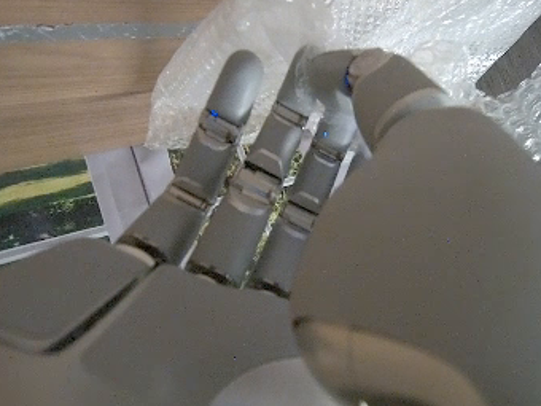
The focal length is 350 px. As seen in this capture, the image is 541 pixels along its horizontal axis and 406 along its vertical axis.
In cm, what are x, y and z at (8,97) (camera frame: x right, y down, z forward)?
(-20.3, -7.7, 31.3)

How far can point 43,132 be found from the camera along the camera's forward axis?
39.6 centimetres

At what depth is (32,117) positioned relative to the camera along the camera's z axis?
14.04 inches

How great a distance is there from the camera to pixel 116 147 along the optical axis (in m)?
0.51

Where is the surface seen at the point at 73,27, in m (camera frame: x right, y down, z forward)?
(-0.128, -0.108, 0.257)

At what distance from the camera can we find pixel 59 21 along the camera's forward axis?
0.25 meters

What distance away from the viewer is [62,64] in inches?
11.58

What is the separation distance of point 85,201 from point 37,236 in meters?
0.06

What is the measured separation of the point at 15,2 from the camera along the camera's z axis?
0.728 feet

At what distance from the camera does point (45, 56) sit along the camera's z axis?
27.8 cm

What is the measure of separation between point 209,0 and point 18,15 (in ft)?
0.38

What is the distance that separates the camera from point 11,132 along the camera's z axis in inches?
14.69

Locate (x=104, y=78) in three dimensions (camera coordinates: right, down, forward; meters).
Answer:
(-0.140, -0.099, 0.331)

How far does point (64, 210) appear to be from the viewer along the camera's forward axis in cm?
47.8
